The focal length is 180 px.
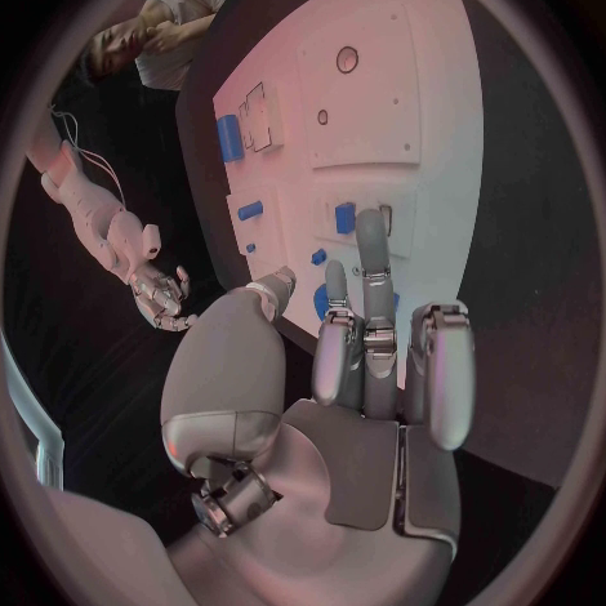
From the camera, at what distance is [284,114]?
159mm

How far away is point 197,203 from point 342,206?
1.623ft

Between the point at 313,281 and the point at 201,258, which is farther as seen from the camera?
the point at 201,258

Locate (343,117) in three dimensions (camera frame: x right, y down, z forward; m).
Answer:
(0.036, -0.131, 0.121)

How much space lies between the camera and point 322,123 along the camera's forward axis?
0.135 metres

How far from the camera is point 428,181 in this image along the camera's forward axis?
106 millimetres

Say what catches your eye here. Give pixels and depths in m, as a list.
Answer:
- board (433, 134): 0.087 m

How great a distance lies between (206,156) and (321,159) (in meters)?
0.316

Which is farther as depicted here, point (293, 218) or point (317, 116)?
point (293, 218)

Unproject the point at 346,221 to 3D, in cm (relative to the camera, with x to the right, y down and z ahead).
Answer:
(4.0, -6.0, 15.3)

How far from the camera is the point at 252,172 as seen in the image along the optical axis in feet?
0.778

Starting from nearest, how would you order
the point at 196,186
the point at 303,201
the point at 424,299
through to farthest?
1. the point at 424,299
2. the point at 303,201
3. the point at 196,186

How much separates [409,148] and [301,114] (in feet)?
0.385

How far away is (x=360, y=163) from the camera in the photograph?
137 millimetres

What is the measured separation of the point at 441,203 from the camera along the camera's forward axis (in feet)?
0.350

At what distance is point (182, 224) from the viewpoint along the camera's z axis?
0.772 metres

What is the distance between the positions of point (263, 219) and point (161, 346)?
3.660ft

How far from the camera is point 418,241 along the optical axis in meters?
0.135
